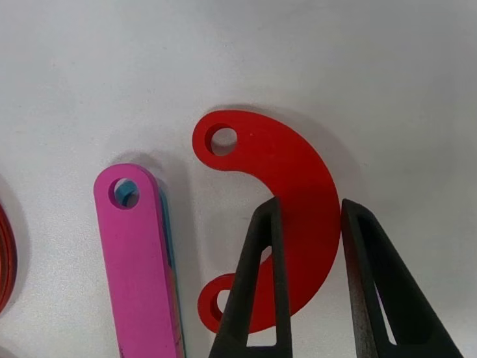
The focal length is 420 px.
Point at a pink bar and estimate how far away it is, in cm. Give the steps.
Location: (149, 336)
Edge pixels: (114, 316), (173, 307)
Apparent size = sqrt((173 - 114)^2 + (316 - 307)^2) = 60 px
Real size ≈ 2.1 cm
Depth = focal length * real size / apparent size = 420 * 2.1 / 60 = 14.7 cm
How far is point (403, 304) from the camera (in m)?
0.093
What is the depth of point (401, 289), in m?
0.095
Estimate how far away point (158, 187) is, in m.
0.139
